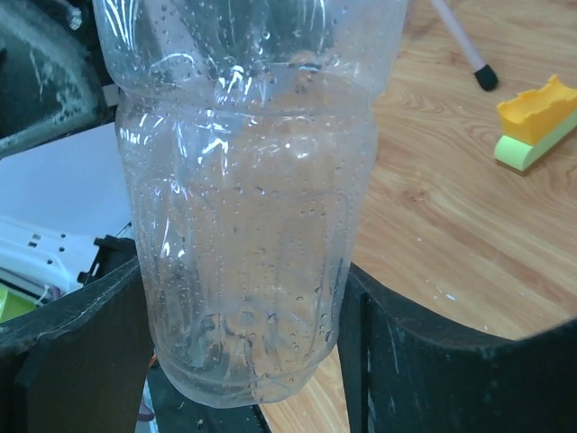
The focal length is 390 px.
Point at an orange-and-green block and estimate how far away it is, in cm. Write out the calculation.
Pixel: (543, 115)
Edges: (519, 95), (559, 141)
Span in pixels = √((559 - 519)² + (141 - 95)²) = 61 px
Real span ≈ 5.7 cm
Depth = focal length × real span / span in pixels = 390 × 5.7 / 61 = 36.4 cm
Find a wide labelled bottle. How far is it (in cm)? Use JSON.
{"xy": [251, 77], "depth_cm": 8.4}
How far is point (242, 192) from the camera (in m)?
0.090
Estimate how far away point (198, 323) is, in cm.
10.6
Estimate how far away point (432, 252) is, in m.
0.379
